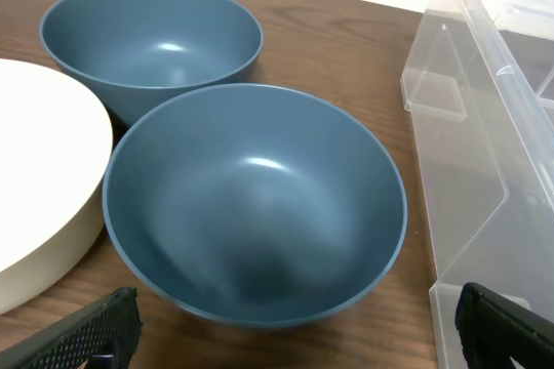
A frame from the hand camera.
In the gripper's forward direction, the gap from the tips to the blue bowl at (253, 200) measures 0.152m.
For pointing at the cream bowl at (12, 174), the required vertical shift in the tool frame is down.
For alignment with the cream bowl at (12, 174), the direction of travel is left.
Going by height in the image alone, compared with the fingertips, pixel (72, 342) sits lower.
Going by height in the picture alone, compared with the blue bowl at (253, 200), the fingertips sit lower.
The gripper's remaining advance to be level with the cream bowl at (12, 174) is 0.142m.
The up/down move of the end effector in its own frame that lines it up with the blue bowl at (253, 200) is 0.050m down.
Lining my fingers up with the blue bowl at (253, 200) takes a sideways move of 0.028m to the left.
